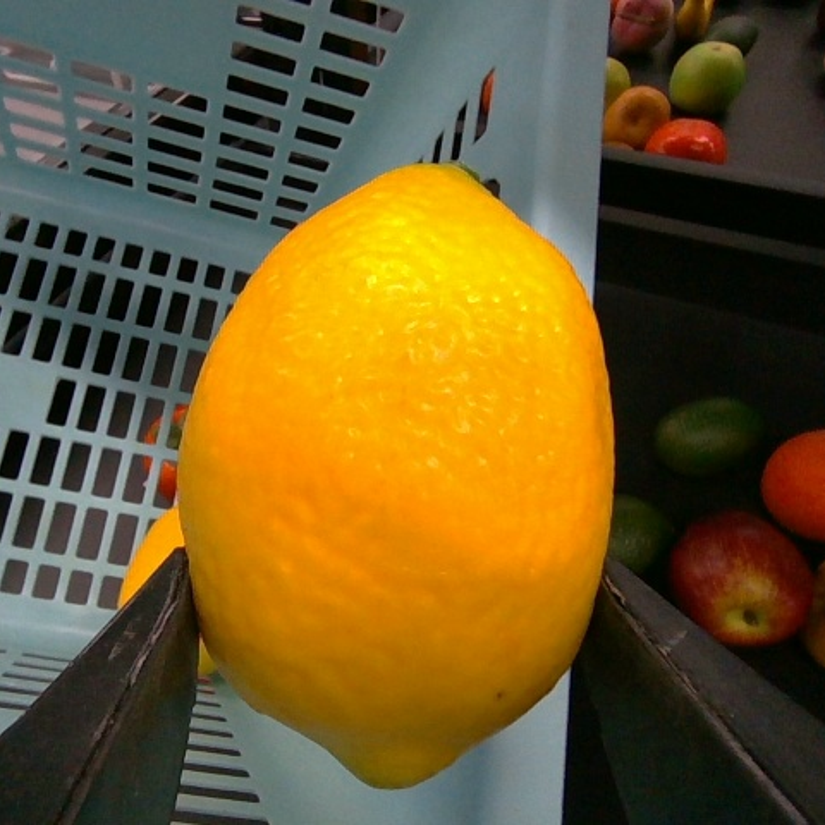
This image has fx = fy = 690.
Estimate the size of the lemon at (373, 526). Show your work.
True size ~ 6.9 cm
Opposite edges: (253, 709), (557, 250)
Apparent size = sqrt((557 - 253)**2 + (709 - 250)**2) = 551 px
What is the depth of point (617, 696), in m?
0.080
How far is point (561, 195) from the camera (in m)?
0.170
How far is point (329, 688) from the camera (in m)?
0.075
